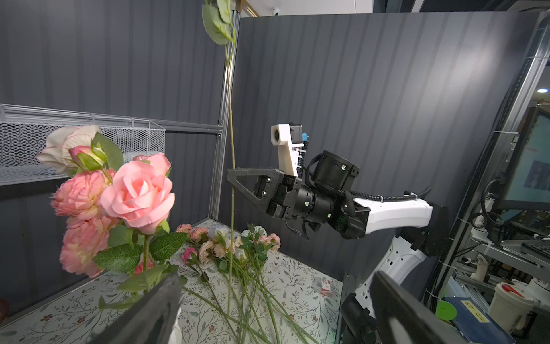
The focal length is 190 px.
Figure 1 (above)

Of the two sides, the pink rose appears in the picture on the left.
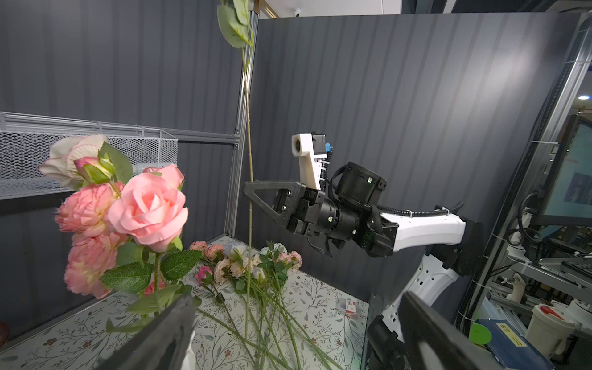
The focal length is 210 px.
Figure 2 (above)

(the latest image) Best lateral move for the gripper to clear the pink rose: right.
